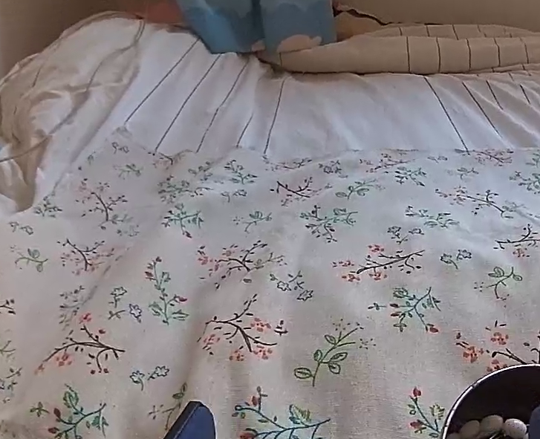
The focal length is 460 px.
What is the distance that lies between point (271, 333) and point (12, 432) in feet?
0.521

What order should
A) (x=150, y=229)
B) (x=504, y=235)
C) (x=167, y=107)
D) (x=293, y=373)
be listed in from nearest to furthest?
1. (x=293, y=373)
2. (x=504, y=235)
3. (x=150, y=229)
4. (x=167, y=107)

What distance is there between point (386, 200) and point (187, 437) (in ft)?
1.051

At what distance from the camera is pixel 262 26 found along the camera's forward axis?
0.827 metres

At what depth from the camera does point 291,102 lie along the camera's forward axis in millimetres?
689

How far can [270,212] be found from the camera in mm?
402

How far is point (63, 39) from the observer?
68.7 centimetres

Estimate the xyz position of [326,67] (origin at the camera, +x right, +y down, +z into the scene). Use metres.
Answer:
(0.093, -0.280, 0.804)

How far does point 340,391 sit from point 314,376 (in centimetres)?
1.7

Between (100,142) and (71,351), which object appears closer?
(71,351)

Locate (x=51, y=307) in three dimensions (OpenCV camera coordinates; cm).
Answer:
(-16.9, 6.0, 31.7)

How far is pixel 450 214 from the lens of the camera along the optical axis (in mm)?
350

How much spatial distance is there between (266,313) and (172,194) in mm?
252

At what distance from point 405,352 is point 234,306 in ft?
0.354

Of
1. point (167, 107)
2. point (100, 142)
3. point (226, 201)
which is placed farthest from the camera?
point (167, 107)

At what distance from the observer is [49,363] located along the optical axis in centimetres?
23.7

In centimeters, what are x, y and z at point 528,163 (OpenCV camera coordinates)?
(27.0, -6.8, 43.2)

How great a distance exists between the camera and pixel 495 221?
337mm

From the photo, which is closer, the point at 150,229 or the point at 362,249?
the point at 362,249

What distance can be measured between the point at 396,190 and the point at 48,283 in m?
0.308

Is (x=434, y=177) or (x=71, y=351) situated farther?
(x=434, y=177)

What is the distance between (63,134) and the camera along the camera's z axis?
1.704 feet

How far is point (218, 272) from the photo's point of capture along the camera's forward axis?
0.337 m
